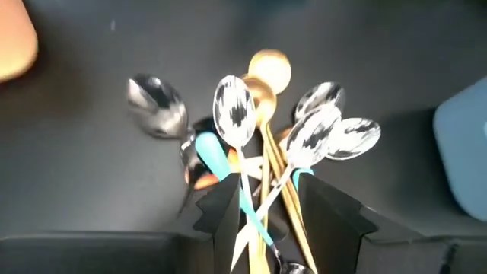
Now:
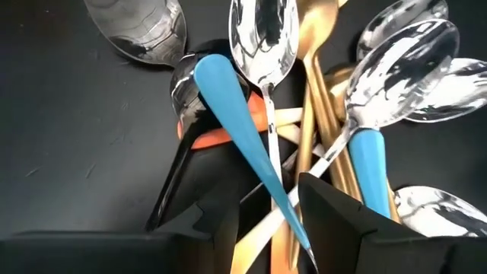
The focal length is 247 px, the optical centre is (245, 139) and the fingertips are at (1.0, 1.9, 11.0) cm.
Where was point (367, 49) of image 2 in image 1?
[297, 119]
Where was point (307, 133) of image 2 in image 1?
[265, 173]
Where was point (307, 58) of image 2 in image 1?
[262, 128]
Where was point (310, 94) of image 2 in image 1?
[265, 148]
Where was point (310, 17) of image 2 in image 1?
[262, 105]
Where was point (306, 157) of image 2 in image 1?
[266, 188]
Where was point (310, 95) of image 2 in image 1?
[265, 148]
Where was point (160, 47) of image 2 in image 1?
[172, 128]
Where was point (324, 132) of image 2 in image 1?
[276, 171]
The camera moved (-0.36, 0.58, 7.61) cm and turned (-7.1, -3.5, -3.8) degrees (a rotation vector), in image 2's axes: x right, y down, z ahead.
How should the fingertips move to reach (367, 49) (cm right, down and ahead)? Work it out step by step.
In image 1: (297, 119)
Lens distortion: small
With the camera's turn undone = (297, 119) rotated by (7.1, 3.5, 3.8) degrees = (316, 91)
Parallax in x = 316 − 367 = -51 px
Pixels from centre = 316 − 245 = 71 px
Depth = (focal length × move right − pixels from centre × move ahead) / parallax = (247 × (-0.36) − 71 × 7.61) / (-51) = (-88.92 − 540.31) / (-51) = -629.23 / (-51) = 12.3 cm
Right of the camera = (x − centre x) × depth / focal length = (367 − 245) × 12.3 / 247 = 6.1 cm
Down from the camera = (y − centre y) × depth / focal length = (49 − 139) × 12.3 / 247 = -4.5 cm
From the fingertips = (right, down, depth) − fingertips = (6.1, -4.5, 12.3) − (1.0, 1.9, 11.0) = (5.1, -6.4, 1.3) cm
Between the fingers? no
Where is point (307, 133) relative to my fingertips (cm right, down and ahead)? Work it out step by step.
In image 1: (265, 173)
Lens distortion: small
With the camera's turn undone = (265, 173) rotated by (7.1, 3.5, 3.8) degrees = (279, 144)
Parallax in x = 279 − 307 = -28 px
Pixels from centre = 279 − 245 = 34 px
Depth = (focal length × move right − pixels from centre × move ahead) / parallax = (247 × (-0.36) − 34 × 7.61) / (-28) = (-88.92 − 258.74) / (-28) = -347.66 / (-28) = 12.4 cm
Right of the camera = (x − centre x) × depth / focal length = (307 − 245) × 12.4 / 247 = 3.1 cm
Down from the camera = (y − centre y) × depth / focal length = (133 − 139) × 12.4 / 247 = -0.3 cm
From the fingertips = (right, down, depth) − fingertips = (3.1, -0.3, 12.4) − (1.0, 1.9, 11.0) = (2.1, -2.2, 1.4) cm
Between the fingers? no
